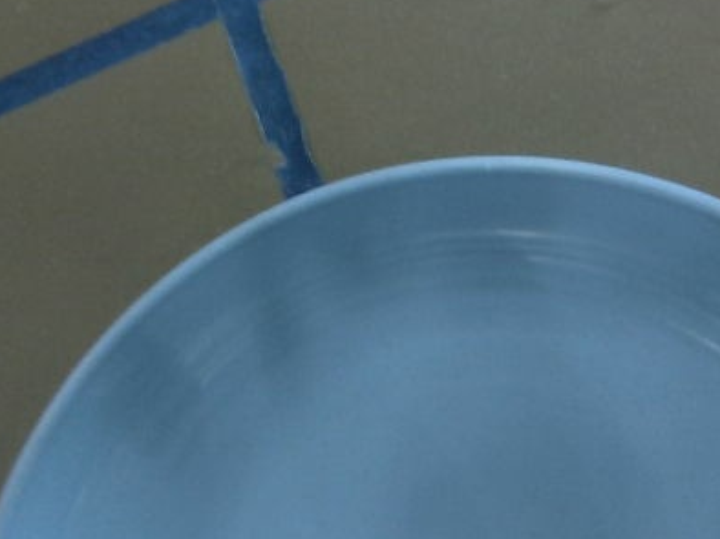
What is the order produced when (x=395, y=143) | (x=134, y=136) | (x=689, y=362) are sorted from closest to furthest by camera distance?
(x=689, y=362)
(x=395, y=143)
(x=134, y=136)

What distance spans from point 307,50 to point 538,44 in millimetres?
65

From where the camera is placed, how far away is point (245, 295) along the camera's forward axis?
20.6 cm

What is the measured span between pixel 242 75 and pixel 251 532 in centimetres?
12.4

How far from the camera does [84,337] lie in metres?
0.245

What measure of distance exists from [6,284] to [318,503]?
0.115m

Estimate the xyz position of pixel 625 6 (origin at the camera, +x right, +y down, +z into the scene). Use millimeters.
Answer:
(70, -69, 216)

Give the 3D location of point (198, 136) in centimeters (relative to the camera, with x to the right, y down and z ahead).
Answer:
(-4.6, -3.8, 24.3)

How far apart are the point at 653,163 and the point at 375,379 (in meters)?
0.088

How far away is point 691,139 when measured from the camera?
0.208 m

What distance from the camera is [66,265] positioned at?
24.9 cm

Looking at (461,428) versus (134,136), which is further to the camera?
(134,136)

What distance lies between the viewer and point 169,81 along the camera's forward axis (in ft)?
0.811

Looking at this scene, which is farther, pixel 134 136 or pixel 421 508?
pixel 134 136

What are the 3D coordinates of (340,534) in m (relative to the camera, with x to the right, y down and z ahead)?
(-0.004, 0.064, 0.211)

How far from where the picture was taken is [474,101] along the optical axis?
0.735 ft

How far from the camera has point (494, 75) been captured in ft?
0.733

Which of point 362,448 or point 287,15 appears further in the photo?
point 287,15

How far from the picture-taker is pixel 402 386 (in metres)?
0.209

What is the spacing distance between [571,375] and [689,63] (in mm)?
86

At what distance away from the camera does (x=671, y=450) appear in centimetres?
19.3

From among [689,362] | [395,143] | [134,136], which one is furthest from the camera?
[134,136]

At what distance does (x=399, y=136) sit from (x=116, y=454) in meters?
0.107
